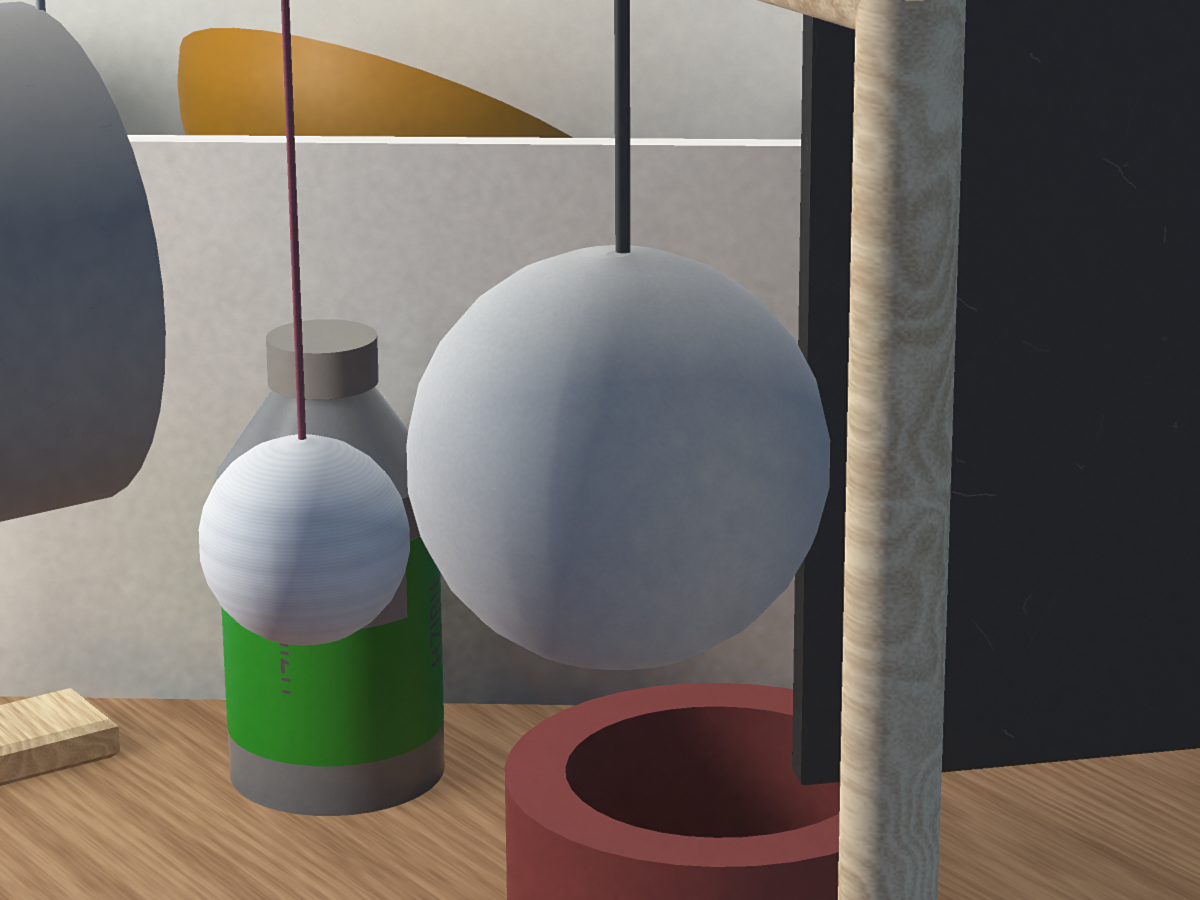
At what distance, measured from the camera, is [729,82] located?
3.837 ft

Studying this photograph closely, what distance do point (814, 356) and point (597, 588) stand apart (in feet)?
0.736

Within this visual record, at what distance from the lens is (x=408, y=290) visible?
93.6 cm

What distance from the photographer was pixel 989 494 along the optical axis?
730 millimetres

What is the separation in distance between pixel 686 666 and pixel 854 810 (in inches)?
19.56

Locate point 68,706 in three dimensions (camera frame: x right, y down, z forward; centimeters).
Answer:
(-15.2, 7.3, 94.9)

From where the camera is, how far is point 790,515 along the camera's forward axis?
0.504 meters

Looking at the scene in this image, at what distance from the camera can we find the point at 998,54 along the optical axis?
697 mm

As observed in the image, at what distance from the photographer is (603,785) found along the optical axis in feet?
2.796

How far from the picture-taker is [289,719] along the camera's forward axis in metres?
0.900

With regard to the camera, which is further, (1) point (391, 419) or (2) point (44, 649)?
(2) point (44, 649)

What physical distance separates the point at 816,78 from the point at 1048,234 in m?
0.064

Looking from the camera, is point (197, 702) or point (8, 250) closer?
point (8, 250)

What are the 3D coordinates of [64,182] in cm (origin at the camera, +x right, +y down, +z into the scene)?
(-10.6, -5.3, 65.4)

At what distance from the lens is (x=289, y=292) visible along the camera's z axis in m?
0.939

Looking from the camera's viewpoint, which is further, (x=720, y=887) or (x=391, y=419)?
(x=391, y=419)

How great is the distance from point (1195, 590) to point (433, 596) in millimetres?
241
